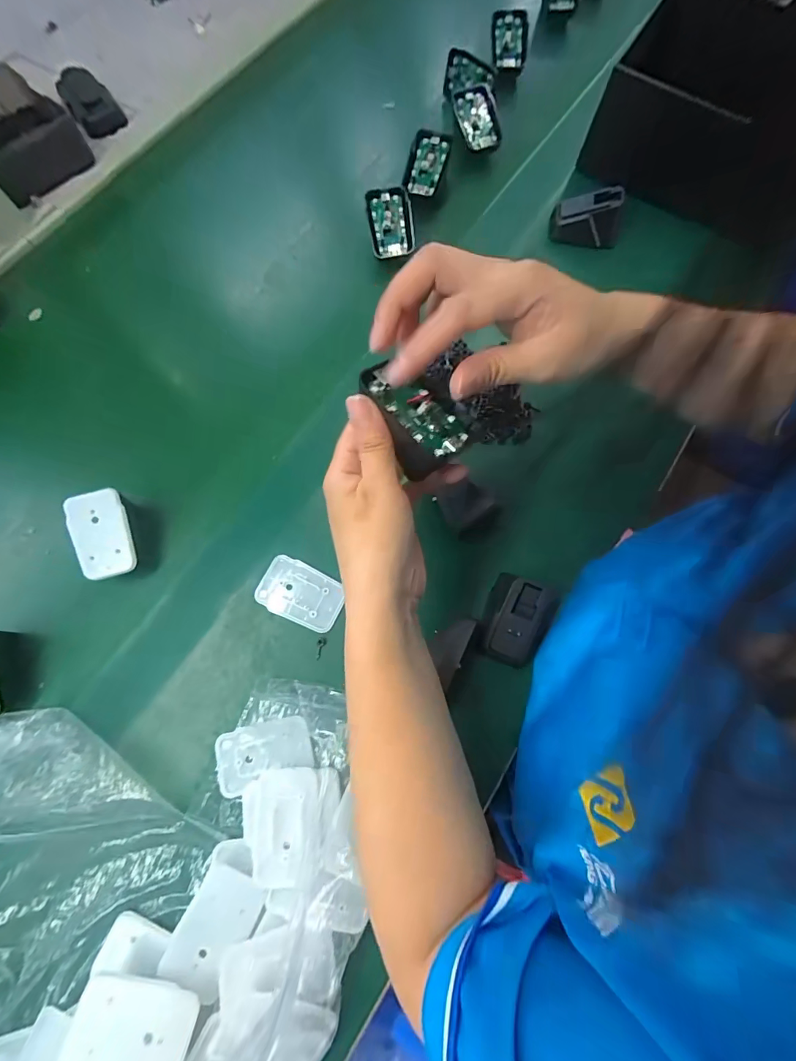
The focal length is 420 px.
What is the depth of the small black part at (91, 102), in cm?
50.5
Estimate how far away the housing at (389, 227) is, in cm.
43.1
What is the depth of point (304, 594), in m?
0.340
